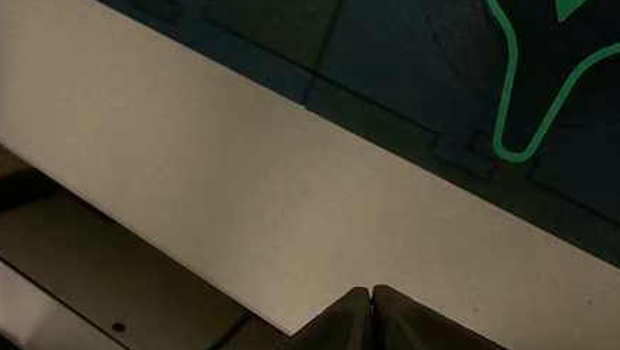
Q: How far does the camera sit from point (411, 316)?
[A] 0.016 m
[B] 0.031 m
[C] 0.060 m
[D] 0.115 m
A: [D] 0.115 m
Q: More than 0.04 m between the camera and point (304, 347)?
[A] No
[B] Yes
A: [B] Yes
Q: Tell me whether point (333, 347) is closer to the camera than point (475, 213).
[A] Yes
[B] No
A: [A] Yes
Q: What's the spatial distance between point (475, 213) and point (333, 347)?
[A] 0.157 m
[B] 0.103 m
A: [A] 0.157 m
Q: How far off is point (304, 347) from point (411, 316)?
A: 0.025 m
